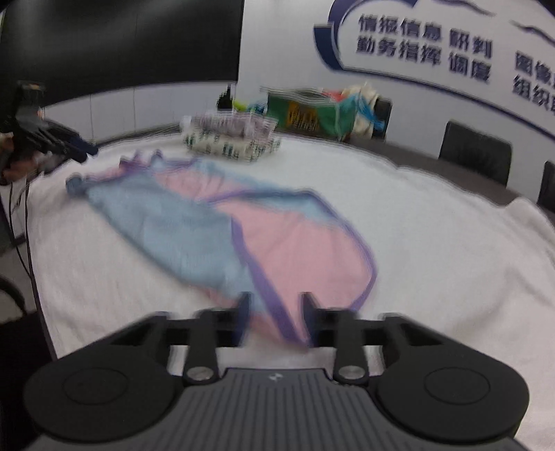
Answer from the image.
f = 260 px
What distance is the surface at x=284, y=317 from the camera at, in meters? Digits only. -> 0.172
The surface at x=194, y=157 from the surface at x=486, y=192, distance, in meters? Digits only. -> 0.772
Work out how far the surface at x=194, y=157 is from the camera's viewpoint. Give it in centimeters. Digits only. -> 52.0
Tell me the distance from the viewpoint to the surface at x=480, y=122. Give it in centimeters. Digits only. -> 166.3
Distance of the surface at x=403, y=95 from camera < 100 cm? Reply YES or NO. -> NO
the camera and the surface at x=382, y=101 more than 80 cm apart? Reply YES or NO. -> YES
